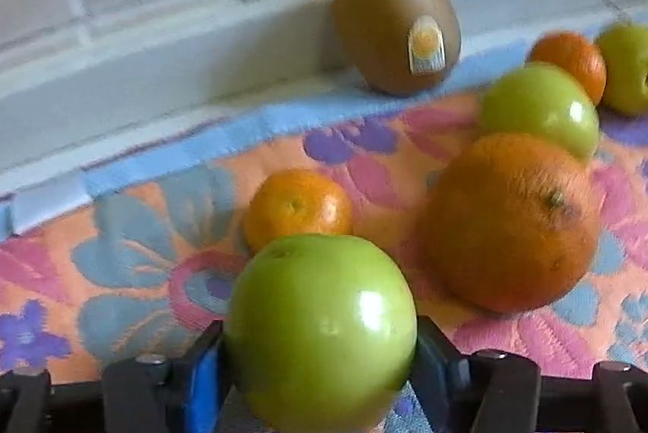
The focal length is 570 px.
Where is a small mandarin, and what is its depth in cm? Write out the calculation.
Pixel: (298, 208)
Edge pixels: (243, 217), (347, 195)
Span in the image = √((347 − 243)² + (217 − 195)²) = 106 px
Real span ≈ 3.6 cm
Distance = focal length × real span ÷ span in the image = 570 × 3.6 ÷ 106 = 19.4 cm
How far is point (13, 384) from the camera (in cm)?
8.4
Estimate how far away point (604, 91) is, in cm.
24.3
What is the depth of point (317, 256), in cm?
12.7
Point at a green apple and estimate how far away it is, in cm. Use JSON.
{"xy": [320, 333], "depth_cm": 11.6}
